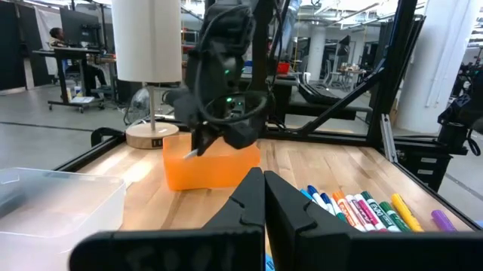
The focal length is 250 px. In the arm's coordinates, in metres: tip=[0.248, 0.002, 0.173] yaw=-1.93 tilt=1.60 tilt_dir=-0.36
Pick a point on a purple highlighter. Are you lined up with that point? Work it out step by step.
Purple highlighter: pixel (441, 220)
Where the gripper would land if lowered straight down: below the picture
Offset right in the picture ≈ 0.285 m
Offset up in the picture ≈ 0.194 m
Picture right, in the arm's axes = (cos(yaw), sin(yaw)) = (cos(-1.93), sin(-1.93)) = (-0.352, -0.936)
Picture up, in the arm's axes = (-sin(yaw), cos(yaw)) = (0.936, -0.352)
Move = offset right × picture right + offset up × picture up = 0.285 × (-0.352, -0.936) + 0.194 × (0.936, -0.352) = (0.081, -0.335) m
Goal = tip + move = (0.248, 0.002) + (0.081, -0.335) = (0.329, -0.333) m
Length of the move = √(0.081² + (-0.335)²) = 0.345 m
Lined up (within 0.02 m)? 0.345 ≥ 0.02, so no
